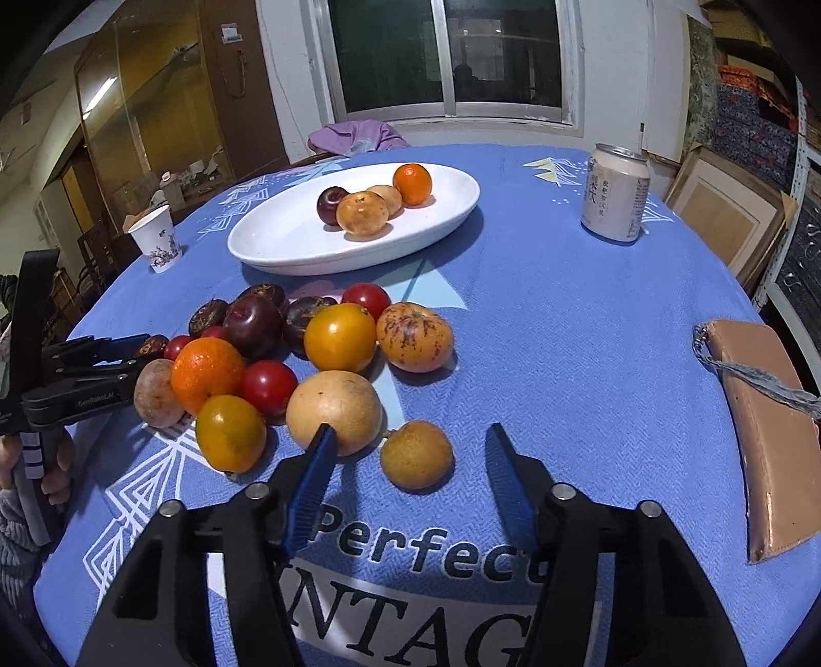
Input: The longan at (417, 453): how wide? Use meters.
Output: 0.029
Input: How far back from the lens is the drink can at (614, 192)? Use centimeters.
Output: 21.5
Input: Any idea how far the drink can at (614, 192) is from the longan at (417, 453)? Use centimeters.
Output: 27.3
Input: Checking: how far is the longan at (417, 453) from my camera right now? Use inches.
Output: 4.5
